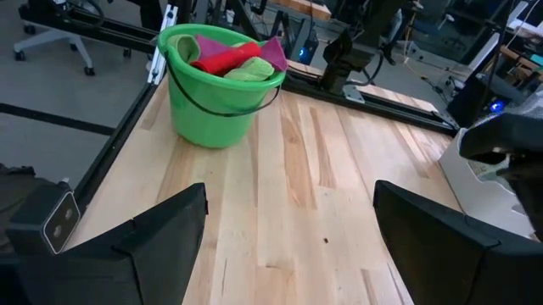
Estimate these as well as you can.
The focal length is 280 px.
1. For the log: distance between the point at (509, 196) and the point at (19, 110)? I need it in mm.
approx. 1967 millimetres
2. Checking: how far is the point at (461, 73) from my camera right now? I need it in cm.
approx. 460 centimetres
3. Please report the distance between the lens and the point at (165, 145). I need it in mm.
approx. 391 millimetres
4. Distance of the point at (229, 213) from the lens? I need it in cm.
approx. 34 centimetres
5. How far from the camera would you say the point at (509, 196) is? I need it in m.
approx. 0.43 metres
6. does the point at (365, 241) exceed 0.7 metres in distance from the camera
nope
